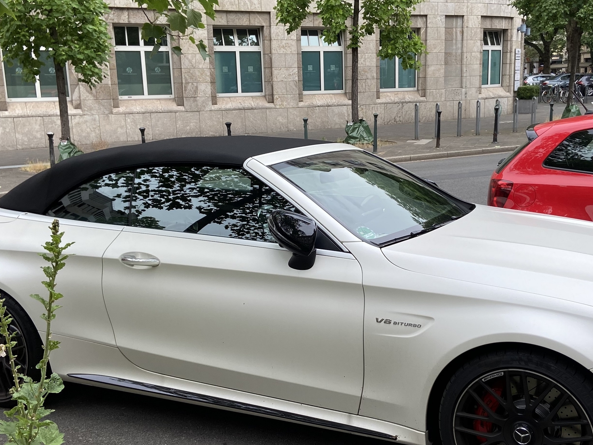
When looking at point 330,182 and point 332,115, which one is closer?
point 330,182

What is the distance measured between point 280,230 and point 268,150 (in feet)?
2.55

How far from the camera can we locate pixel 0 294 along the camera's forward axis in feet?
15.0

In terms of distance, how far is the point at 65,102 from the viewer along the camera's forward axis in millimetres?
17148

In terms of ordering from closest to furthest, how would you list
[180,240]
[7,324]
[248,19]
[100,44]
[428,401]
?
[7,324] → [428,401] → [180,240] → [100,44] → [248,19]

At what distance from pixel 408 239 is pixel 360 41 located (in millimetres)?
19833

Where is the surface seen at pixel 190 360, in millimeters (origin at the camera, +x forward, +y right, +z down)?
(3958, -561, 734)

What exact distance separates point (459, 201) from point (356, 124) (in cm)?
1516

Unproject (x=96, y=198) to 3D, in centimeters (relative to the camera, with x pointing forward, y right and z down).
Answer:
(444, -118, -14)

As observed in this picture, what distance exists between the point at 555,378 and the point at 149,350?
85.1 inches

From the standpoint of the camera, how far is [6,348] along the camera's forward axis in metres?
2.58

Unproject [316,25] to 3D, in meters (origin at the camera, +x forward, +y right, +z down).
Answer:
(25.58, 0.71, -6.73)

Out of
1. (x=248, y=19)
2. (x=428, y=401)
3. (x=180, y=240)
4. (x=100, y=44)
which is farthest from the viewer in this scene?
(x=248, y=19)

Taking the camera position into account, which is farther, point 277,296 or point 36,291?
point 36,291

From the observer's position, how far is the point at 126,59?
925 inches

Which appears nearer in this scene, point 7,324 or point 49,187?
point 7,324

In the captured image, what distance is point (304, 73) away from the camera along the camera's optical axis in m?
26.0

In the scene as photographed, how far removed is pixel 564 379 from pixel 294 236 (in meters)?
1.37

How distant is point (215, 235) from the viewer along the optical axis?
3935 millimetres

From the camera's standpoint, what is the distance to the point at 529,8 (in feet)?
71.6

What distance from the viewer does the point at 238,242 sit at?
3.84 metres

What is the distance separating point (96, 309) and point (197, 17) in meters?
1.78

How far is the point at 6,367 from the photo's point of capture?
15.2 feet
